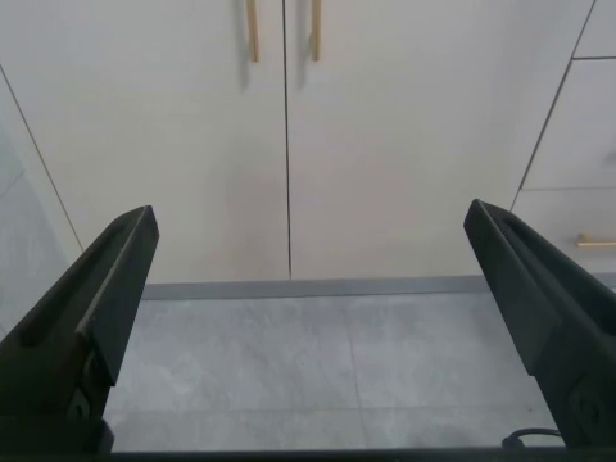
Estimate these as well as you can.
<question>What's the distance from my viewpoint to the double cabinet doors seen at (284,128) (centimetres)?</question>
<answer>around 63.6 centimetres</answer>
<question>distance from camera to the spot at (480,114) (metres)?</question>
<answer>around 0.648 metres</answer>
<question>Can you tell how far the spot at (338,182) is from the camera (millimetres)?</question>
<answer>around 711 millimetres</answer>
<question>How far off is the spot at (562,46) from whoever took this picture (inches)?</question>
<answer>around 23.2 inches</answer>
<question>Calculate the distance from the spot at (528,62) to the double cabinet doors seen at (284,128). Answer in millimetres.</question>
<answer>around 353 millimetres</answer>
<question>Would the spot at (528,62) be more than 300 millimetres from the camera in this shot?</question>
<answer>yes</answer>
